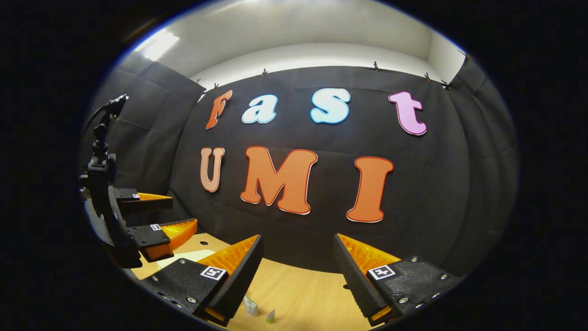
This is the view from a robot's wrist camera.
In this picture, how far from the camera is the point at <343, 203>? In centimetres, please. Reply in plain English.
The range from the camera to the point at <343, 203> is 51.9 cm.
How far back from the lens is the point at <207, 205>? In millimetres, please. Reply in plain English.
The camera is separated from the point at <207, 205> by 794 mm.
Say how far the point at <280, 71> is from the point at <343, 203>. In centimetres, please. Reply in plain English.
Going straight from the point at <280, 71> to the point at <343, 203> covers 95.3 cm.
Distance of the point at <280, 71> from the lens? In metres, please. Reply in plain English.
The depth of the point at <280, 71> is 0.809 m.
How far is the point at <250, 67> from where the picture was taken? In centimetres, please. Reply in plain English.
From the lens, the point at <250, 67> is about 102.4 cm away.
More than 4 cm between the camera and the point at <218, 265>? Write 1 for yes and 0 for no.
1
